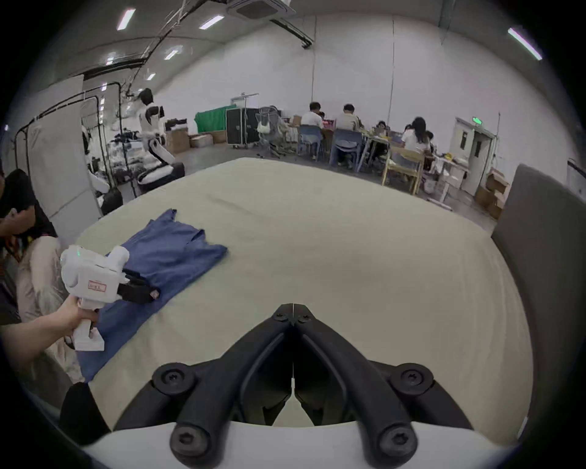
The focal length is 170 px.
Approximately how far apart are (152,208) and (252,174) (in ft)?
1.927

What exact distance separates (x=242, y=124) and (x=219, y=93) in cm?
463.8

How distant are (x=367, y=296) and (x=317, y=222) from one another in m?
0.299

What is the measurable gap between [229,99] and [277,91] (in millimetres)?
2792

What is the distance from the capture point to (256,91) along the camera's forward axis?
5330mm

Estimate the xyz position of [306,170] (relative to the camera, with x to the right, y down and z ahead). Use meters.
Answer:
(0.093, -0.428, 1.104)

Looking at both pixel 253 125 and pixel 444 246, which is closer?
pixel 444 246

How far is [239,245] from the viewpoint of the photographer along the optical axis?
45.9 cm

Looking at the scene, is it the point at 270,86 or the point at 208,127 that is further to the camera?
the point at 208,127

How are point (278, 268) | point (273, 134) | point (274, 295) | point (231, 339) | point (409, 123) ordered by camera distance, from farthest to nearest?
point (409, 123), point (273, 134), point (278, 268), point (274, 295), point (231, 339)

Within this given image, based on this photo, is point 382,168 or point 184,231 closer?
point 184,231

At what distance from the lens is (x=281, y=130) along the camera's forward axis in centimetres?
326.6

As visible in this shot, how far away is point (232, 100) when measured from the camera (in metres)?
6.058

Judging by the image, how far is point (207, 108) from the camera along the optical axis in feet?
22.702

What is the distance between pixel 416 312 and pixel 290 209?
513mm

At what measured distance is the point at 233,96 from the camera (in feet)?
19.444

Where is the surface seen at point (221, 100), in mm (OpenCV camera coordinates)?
(-3466, -6498, 6283)

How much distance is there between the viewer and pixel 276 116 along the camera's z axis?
2934 millimetres

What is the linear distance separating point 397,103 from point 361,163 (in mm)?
3057

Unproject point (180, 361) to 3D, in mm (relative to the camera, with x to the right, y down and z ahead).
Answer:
(-191, 216, 202)

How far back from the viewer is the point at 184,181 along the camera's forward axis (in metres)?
0.906

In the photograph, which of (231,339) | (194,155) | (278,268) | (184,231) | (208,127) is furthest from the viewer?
(208,127)

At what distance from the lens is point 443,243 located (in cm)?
50.3
